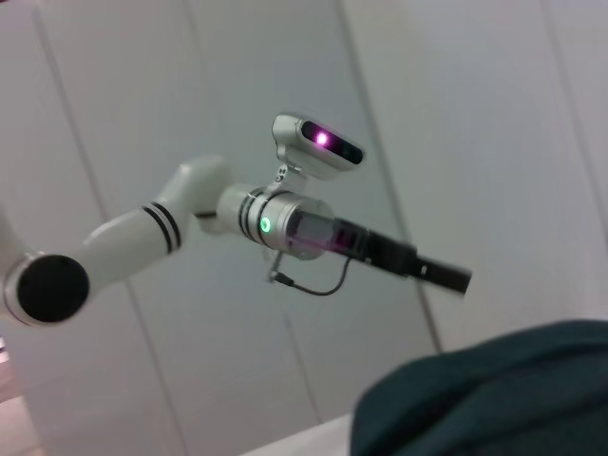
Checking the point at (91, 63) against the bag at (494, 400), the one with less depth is the bag at (494, 400).
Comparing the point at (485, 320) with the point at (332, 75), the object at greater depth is the point at (332, 75).
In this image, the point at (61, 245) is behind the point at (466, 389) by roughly 1.3 m.
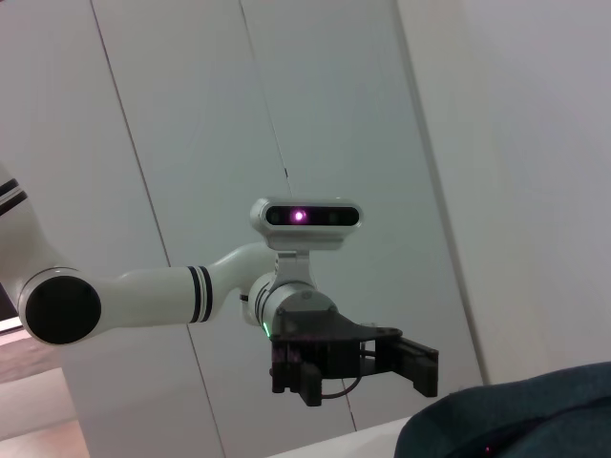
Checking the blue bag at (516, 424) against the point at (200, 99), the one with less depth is the blue bag at (516, 424).
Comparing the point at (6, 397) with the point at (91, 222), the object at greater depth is the point at (6, 397).
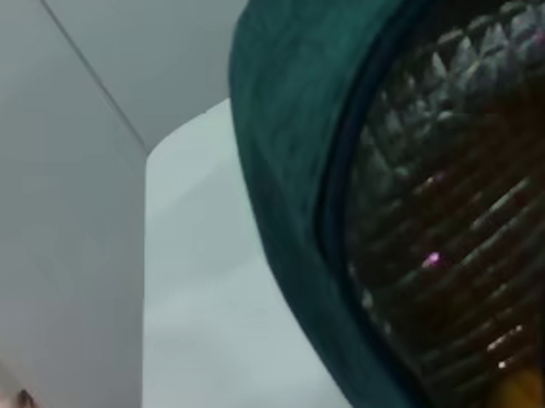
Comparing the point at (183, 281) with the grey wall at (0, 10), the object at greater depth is the grey wall at (0, 10).
